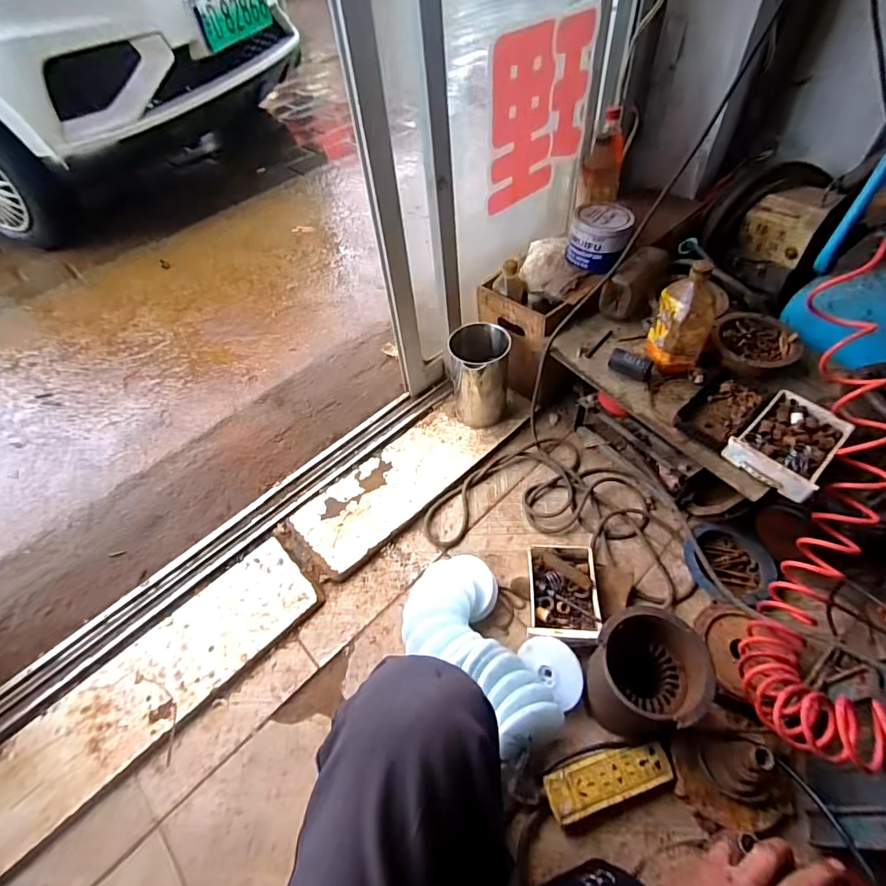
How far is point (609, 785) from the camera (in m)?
0.673
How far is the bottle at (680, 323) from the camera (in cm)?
84.5
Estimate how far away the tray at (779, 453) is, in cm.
75.6
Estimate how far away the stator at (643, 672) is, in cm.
68.1
